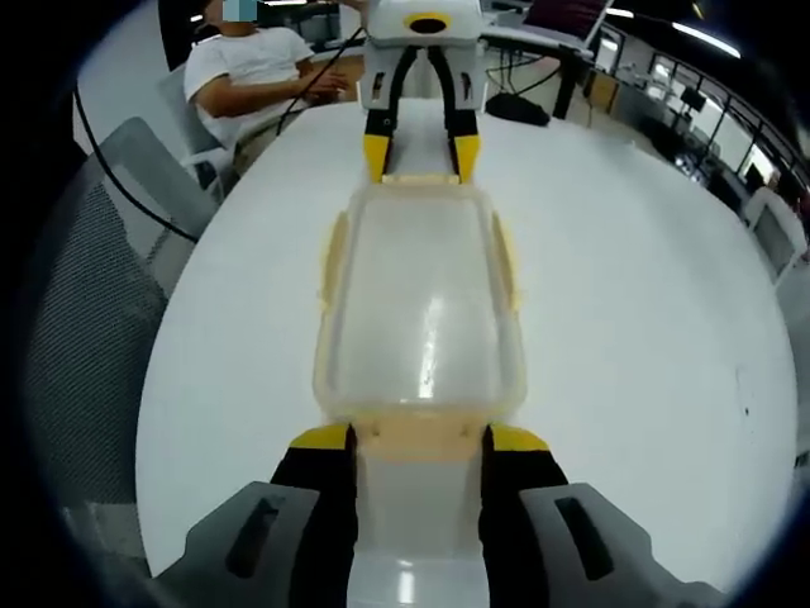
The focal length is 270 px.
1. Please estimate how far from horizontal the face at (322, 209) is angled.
0°
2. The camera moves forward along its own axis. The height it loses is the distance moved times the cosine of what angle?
30°
